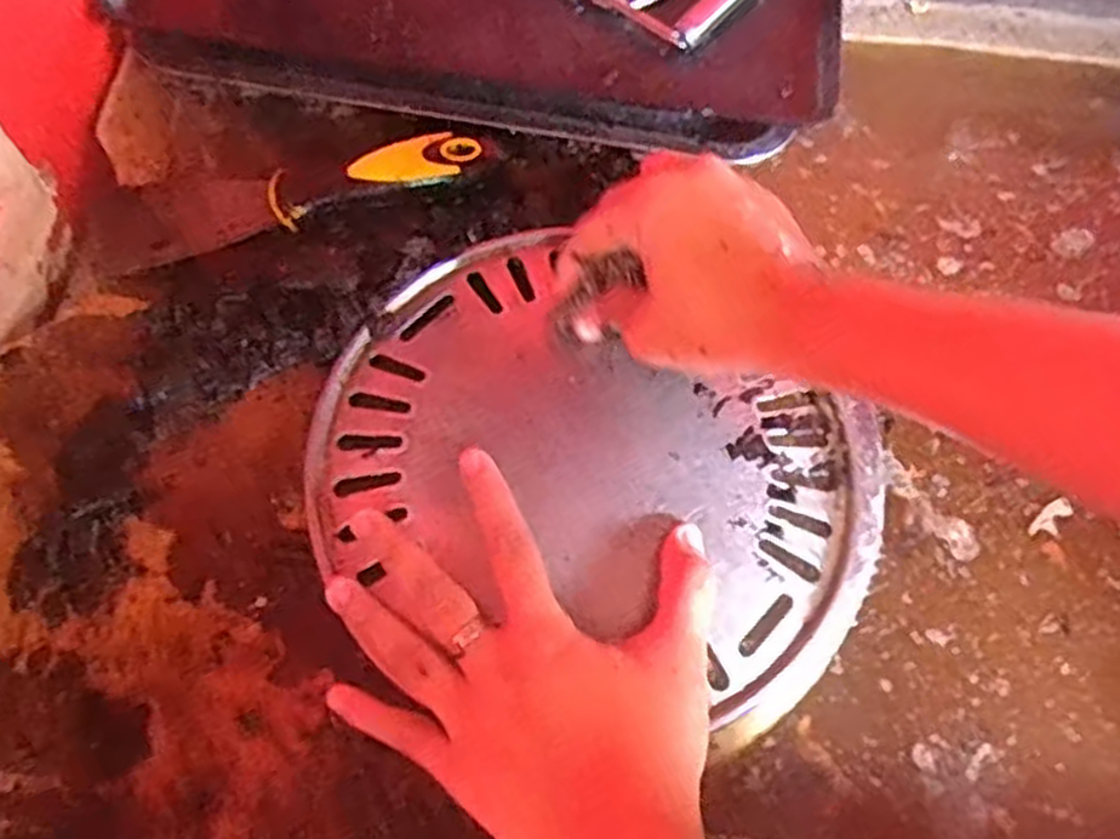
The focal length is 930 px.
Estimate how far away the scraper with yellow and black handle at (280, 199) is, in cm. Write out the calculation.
Opposite edges: (93, 249), (496, 143)
Physical size ~ 19.8 cm
Apparent size = sqrt((496 - 93)**2 + (249 - 143)**2) = 417 px
Depth = focal length * physical size / apparent size = 930 * 19.8 / 417 = 44.2 cm
